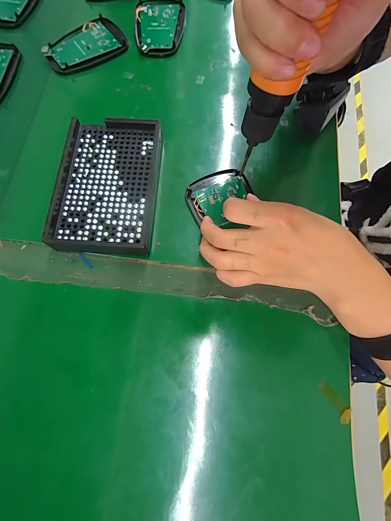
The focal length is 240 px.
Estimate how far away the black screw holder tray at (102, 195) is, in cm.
23.7
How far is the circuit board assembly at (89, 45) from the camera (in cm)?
29.5
